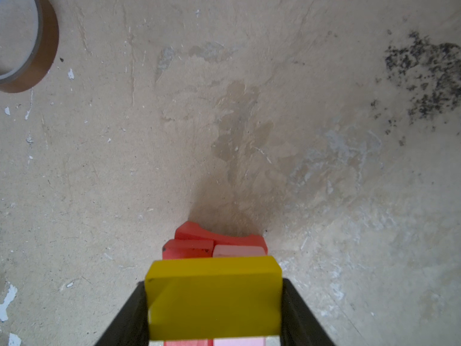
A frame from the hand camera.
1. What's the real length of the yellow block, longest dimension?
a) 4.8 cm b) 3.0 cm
a
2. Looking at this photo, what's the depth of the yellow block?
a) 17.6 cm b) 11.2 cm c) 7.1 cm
c
